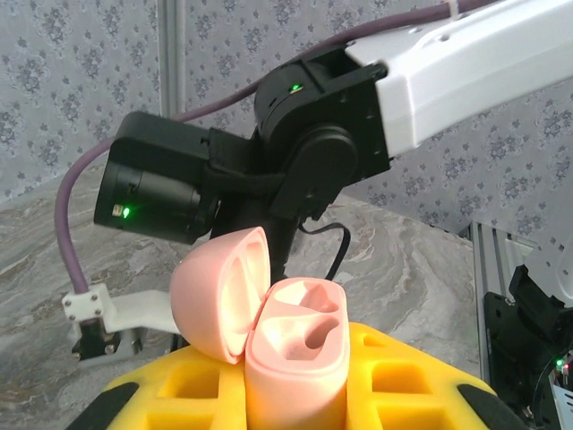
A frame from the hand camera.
Please report how much more distance separates the camera from the spot at pixel x=118, y=152 than from the spot at pixel x=123, y=386. Answer in cm. Answer in a sentence.
The front-to-back separation from the spot at pixel x=123, y=386 back to the spot at pixel x=118, y=152 is 12.2 centimetres.
how far away is the spot at pixel x=184, y=233 from the camera in this shot
Answer in cm. Answer in a sentence.
The distance between the lens and the spot at pixel x=184, y=233 is 20.7 centimetres.
What's the range from the camera to the spot at pixel x=440, y=339, in cm? Answer in a sentence.
The distance between the camera and the spot at pixel x=440, y=339 comes out to 47.1 centimetres.
How much deeper does the spot at pixel x=97, y=80 sit in the image than the spot at pixel x=447, y=73, in cm? Answer in a sentence.
Compared with the spot at pixel x=447, y=73, the spot at pixel x=97, y=80 is farther from the lens by 46.0 centimetres.
How far from the camera would you say the spot at pixel x=377, y=367 is, in cm? Answer in a sentence.
From the viewpoint of this photo, the spot at pixel x=377, y=367 is 6.9 centimetres away.
